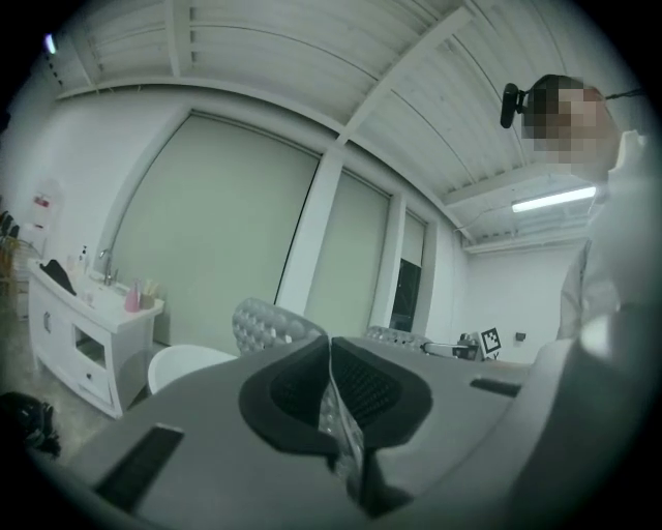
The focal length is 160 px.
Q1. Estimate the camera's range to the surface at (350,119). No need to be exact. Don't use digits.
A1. One thousand one hundred ninety millimetres

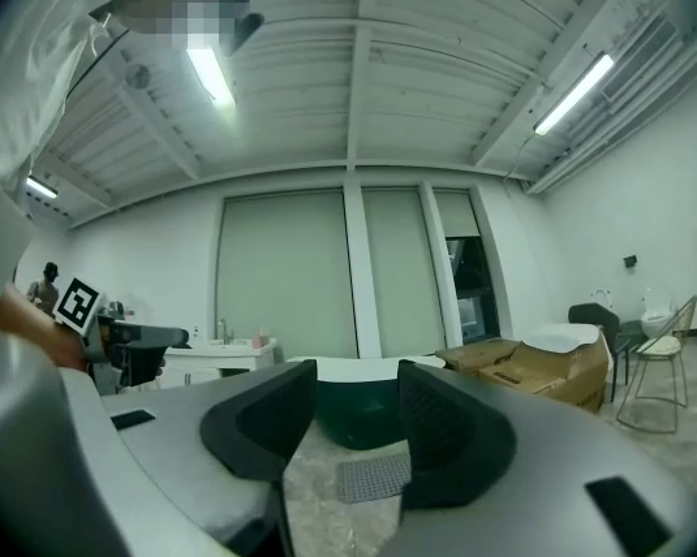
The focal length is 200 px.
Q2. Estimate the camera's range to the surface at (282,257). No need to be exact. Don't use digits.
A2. Two thousand one hundred twenty millimetres

